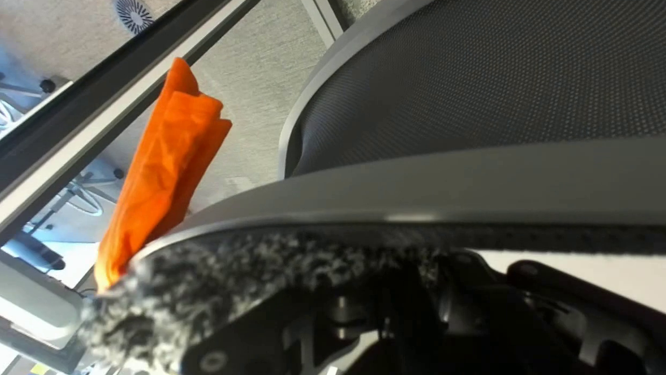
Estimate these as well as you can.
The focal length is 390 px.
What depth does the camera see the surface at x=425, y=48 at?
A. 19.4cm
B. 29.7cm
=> B
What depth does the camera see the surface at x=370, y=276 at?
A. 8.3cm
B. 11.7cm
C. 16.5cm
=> B
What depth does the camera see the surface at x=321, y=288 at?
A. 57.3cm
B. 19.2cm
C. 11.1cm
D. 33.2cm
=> C
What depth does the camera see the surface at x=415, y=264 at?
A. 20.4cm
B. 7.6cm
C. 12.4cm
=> C
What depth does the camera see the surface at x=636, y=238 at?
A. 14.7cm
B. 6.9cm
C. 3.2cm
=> B
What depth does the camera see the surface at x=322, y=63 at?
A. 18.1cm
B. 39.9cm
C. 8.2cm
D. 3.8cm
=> B
